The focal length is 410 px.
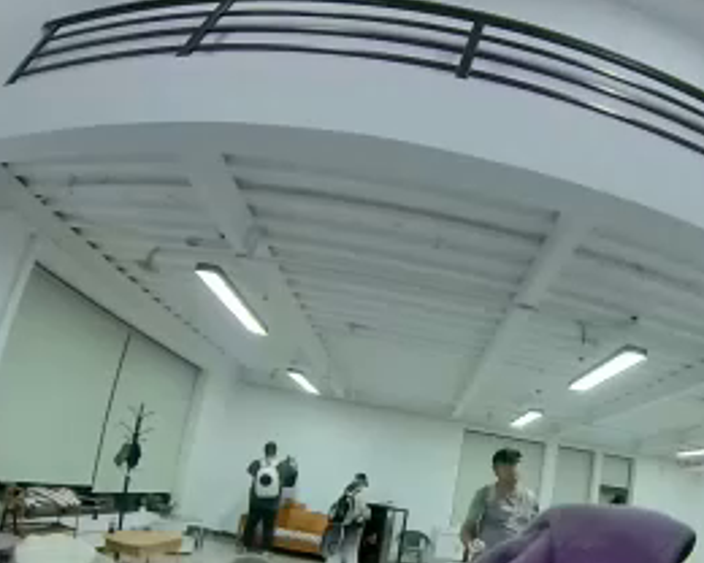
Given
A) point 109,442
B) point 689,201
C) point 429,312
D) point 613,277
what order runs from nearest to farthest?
1. point 689,201
2. point 613,277
3. point 429,312
4. point 109,442

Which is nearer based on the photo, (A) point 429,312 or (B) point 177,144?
(B) point 177,144

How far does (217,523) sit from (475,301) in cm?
465.8

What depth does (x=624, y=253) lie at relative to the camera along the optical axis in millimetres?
2136

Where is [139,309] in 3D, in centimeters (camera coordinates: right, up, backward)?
(-239.7, -20.6, -476.5)

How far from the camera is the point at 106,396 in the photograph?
4.414m

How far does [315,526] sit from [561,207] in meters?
5.100

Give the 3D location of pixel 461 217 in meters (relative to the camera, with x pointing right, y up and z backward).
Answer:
(0.609, 0.384, -2.399)

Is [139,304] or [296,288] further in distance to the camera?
[139,304]

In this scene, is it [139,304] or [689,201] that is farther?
[139,304]

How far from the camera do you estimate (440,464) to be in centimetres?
501.2

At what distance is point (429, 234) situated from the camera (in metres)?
2.631

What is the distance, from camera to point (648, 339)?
110.09 inches

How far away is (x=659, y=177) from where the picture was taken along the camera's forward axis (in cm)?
158.2

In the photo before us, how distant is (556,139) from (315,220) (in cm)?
158.4

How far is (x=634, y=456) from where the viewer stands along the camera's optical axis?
12.446 feet

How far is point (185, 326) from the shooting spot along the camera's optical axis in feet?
18.103

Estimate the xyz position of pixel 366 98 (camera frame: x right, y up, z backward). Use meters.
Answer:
(0.037, 0.787, -1.855)

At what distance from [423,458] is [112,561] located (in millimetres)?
3812

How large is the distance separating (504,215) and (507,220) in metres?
0.049

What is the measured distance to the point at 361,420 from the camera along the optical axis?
18.016ft

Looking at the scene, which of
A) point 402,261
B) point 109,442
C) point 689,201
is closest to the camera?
point 689,201

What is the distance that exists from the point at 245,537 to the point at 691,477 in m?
6.031
